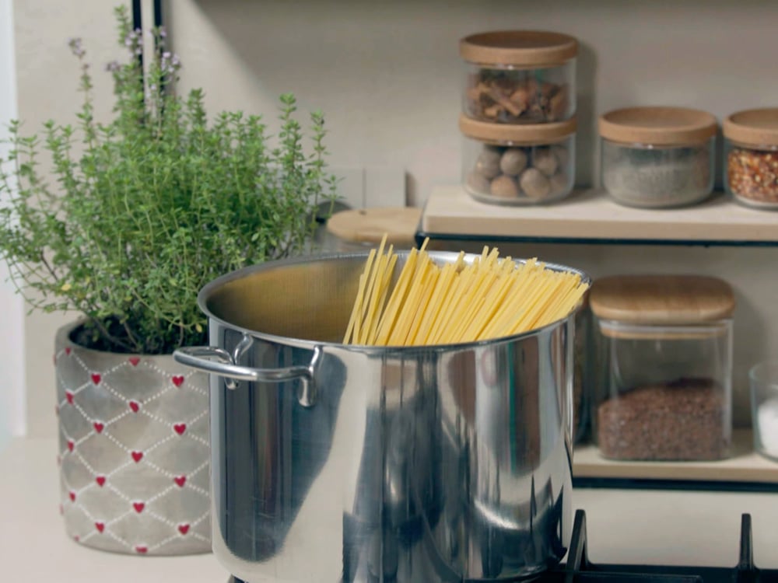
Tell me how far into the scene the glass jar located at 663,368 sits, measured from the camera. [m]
~1.37 meters
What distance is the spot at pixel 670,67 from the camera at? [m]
~1.39 meters
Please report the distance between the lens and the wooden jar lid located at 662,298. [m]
~1.37 meters
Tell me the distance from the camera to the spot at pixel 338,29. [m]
~1.40 meters
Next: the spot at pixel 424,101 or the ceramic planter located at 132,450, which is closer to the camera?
The ceramic planter located at 132,450
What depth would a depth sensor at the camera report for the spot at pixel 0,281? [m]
~1.48 meters
